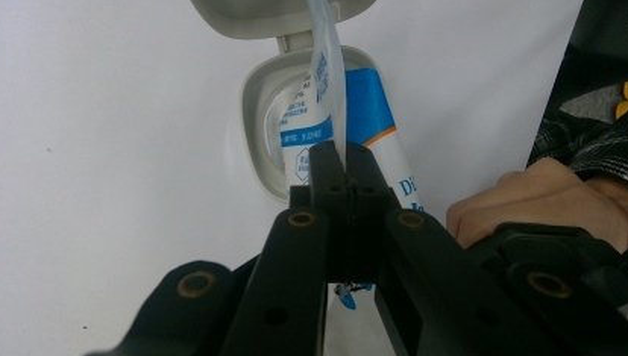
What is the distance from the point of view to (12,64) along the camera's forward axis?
0.835 ft

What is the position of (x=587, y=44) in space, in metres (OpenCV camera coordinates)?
(0.251, -0.122, 0.298)

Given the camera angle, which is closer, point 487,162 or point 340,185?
point 340,185

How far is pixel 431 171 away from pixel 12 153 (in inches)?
13.10

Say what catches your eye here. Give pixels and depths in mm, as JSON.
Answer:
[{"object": "lid", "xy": [282, 11], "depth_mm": 145}]

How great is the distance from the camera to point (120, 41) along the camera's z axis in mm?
255

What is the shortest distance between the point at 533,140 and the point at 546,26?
94 mm

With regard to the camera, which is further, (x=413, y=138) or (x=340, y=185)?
(x=413, y=138)

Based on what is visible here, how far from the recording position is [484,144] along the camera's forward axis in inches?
10.60

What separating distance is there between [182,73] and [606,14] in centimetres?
37.2

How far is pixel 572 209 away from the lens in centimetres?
17.1

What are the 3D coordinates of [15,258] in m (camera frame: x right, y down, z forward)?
(-0.237, 0.064, 0.262)

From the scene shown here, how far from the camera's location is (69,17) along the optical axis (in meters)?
0.254

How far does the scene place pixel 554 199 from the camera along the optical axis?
0.176 metres

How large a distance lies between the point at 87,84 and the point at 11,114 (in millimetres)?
63

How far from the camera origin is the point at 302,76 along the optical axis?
176mm

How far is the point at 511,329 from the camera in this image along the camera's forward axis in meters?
0.050
